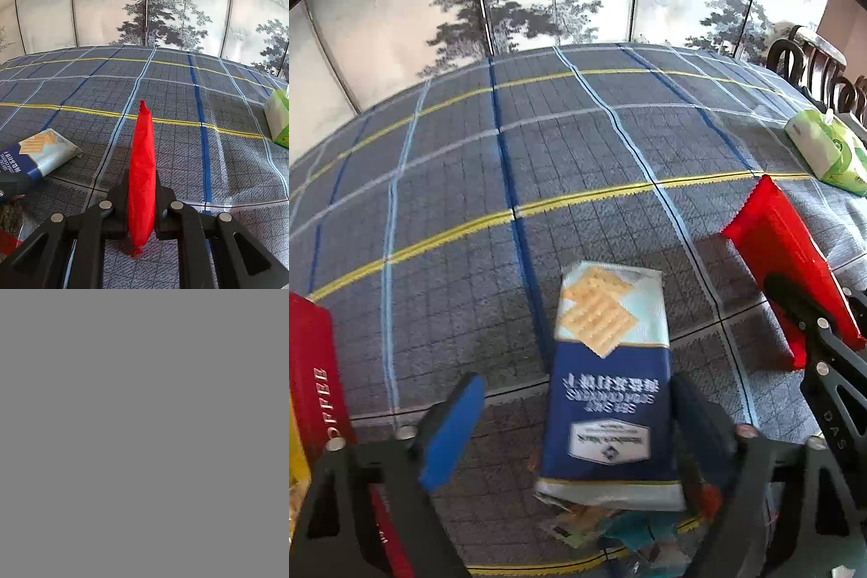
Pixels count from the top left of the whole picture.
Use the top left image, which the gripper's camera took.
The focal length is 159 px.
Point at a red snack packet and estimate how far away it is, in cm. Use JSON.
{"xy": [143, 150], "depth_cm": 10.0}
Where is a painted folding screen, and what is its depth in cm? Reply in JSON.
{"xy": [169, 6], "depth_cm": 65.7}
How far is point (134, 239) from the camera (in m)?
0.065
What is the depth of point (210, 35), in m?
0.760
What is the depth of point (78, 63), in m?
0.359
